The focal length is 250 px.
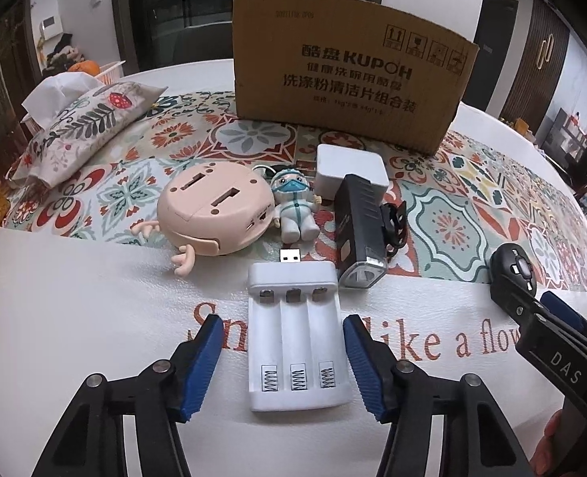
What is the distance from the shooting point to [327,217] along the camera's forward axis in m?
0.17

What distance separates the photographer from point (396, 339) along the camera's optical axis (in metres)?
0.12

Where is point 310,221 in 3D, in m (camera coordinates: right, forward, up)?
(0.010, 0.146, 0.010)

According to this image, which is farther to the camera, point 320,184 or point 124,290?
point 320,184

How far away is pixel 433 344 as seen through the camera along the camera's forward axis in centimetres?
11.8

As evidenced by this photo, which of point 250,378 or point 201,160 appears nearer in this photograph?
point 250,378

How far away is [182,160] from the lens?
0.664 ft

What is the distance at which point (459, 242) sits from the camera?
0.17 m

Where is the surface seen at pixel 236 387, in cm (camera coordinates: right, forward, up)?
(-2.7, 10.1, -7.1)

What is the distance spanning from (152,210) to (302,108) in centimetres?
17.3

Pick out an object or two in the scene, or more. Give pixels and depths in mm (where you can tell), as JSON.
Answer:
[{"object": "black bike light", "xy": [359, 229], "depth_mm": 128}, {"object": "pink round gadget", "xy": [209, 209], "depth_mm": 118}, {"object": "floral tissue pouch", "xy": [81, 125]}, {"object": "open cardboard box", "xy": [346, 73], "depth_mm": 188}, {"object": "small masked-figure USB stick", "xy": [293, 209], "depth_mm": 146}, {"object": "hub", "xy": [512, 273]}]

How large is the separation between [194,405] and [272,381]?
0.04 meters

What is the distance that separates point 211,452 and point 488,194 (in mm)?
342

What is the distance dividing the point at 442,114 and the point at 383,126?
6.7 centimetres

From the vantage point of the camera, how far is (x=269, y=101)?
0.23 m

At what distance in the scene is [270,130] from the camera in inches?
9.42

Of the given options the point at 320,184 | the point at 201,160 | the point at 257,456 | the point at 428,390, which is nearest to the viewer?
the point at 428,390

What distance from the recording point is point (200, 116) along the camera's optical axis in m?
0.26
